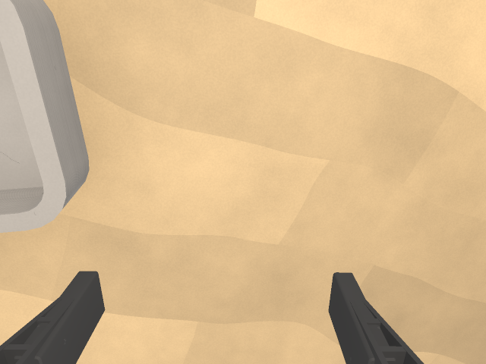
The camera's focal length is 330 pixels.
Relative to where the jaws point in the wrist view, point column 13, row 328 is 0.053 m down.
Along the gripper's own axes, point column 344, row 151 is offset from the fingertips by 0.062 m to the right, 0.044 m up and 0.052 m forward.
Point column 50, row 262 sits 0.096 m from the gripper's fingertips.
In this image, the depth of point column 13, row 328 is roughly 0.181 m.
